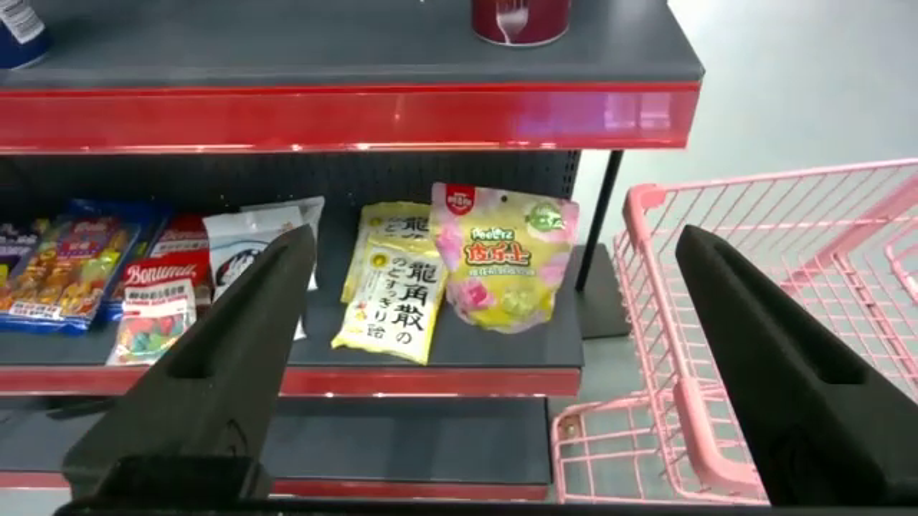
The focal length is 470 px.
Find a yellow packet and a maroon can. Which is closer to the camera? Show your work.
Yellow packet: at (390, 314), depth ≈ 64.4 cm
Maroon can: at (514, 26), depth ≈ 28.9 cm
Depths: 28.9 < 64.4
Closer: maroon can
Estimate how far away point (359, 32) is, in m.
0.32
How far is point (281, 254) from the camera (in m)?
0.11
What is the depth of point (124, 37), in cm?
33.6
